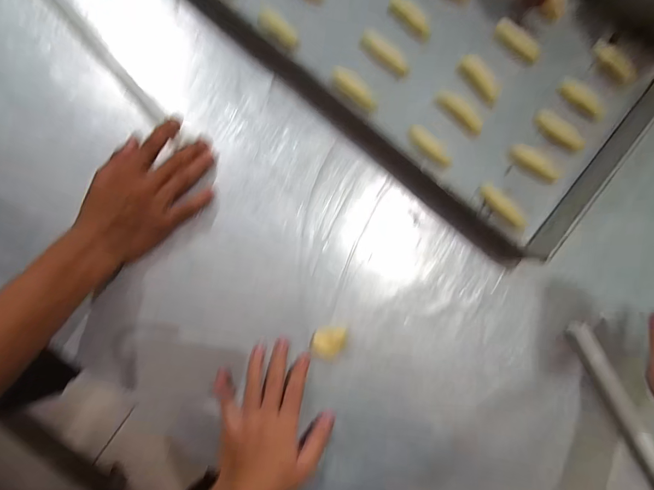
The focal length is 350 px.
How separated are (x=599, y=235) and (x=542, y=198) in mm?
97

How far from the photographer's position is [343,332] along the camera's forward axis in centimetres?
40.5

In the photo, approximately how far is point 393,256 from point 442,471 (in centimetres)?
26.1

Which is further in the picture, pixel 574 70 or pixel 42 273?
pixel 574 70

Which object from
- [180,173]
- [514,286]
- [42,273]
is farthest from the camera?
[514,286]

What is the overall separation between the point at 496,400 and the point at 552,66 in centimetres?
44.6

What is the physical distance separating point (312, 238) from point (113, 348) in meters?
0.260

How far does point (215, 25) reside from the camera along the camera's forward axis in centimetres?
44.2

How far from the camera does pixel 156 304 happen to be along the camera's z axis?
407mm

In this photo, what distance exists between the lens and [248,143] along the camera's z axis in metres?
0.432

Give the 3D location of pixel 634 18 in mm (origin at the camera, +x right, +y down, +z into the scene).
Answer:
(425, -313, 480)

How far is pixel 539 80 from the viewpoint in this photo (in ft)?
1.541

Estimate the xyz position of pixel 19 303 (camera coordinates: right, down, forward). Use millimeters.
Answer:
(-264, 50, 299)

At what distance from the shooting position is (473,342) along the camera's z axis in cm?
43.6

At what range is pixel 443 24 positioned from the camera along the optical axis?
0.462 meters

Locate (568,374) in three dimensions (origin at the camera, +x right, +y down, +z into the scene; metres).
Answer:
(0.303, 0.162, 0.436)

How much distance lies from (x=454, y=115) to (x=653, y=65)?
289 mm

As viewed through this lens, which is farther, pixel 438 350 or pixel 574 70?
pixel 574 70

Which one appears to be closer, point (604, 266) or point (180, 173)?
point (180, 173)

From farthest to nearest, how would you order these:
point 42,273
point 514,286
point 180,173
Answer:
point 514,286 → point 180,173 → point 42,273

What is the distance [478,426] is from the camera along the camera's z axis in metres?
0.425

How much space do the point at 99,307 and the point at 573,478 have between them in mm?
606

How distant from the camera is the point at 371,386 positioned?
41.9 centimetres
